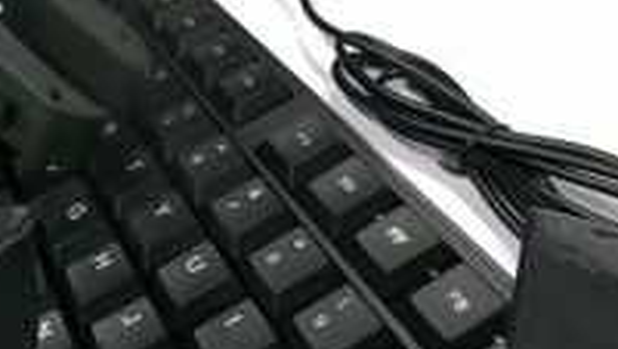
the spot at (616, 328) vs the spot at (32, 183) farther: the spot at (32, 183)
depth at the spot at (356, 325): 0.138 m
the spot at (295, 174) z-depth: 0.168 m
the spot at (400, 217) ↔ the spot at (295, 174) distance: 0.029 m
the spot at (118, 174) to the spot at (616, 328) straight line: 0.129 m
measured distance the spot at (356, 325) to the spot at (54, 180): 0.092 m
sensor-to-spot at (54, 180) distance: 0.176 m
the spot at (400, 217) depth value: 0.154 m
